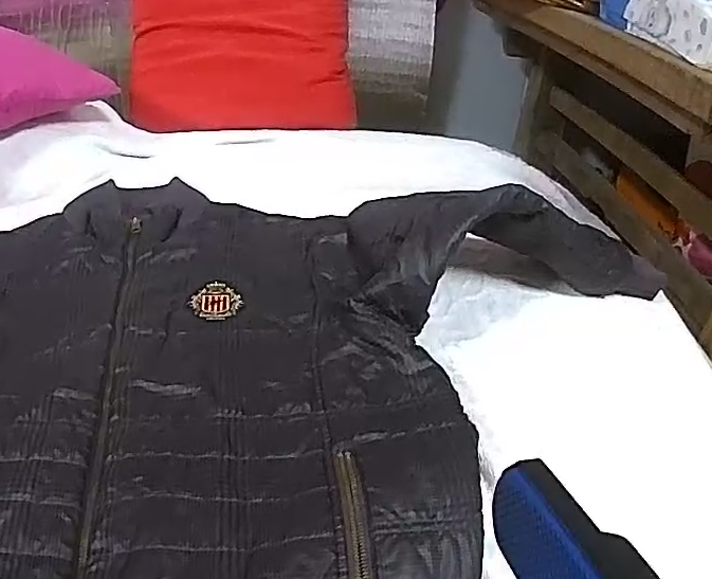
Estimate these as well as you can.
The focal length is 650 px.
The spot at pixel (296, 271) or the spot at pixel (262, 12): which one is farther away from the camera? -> the spot at pixel (262, 12)
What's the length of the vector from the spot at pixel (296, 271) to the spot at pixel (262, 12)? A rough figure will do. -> ~68 cm
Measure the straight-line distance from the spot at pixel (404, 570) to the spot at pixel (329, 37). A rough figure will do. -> ~97 cm
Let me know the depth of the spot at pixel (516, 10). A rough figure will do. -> ~96 cm
